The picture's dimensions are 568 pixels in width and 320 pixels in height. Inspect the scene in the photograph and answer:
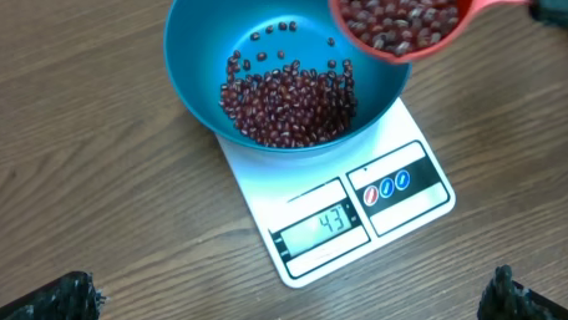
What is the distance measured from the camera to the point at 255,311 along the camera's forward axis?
0.313 m

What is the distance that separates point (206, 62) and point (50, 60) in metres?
0.178

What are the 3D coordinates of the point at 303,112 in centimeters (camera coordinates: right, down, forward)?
(1.5, -3.7, 31.2)

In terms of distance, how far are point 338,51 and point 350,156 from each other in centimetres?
8.9

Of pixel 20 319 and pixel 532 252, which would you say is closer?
pixel 20 319

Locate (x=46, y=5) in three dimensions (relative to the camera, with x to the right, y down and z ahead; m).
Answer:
(-0.240, -0.156, 0.409)

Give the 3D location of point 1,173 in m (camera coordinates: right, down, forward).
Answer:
(-0.245, 0.012, 0.355)

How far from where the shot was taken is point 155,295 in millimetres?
319

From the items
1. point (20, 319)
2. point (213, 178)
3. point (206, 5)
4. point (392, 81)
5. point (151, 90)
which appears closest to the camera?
point (20, 319)

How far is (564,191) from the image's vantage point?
0.334 m

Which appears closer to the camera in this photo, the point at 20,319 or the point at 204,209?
the point at 20,319

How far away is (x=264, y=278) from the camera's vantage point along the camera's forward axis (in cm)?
32.0

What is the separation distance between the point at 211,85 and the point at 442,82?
21.0cm

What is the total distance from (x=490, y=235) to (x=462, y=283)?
4.6cm

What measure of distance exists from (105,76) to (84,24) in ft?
0.218

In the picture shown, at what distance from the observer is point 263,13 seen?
13.38 inches

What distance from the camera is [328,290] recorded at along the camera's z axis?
316 millimetres

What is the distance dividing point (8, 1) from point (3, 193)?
0.671ft

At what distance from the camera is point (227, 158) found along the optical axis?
1.153ft

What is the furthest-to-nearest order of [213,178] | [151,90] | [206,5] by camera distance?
[151,90] > [213,178] > [206,5]

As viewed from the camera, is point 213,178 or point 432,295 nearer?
point 432,295

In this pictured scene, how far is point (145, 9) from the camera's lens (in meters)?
0.404

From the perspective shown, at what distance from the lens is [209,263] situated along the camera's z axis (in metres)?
0.325
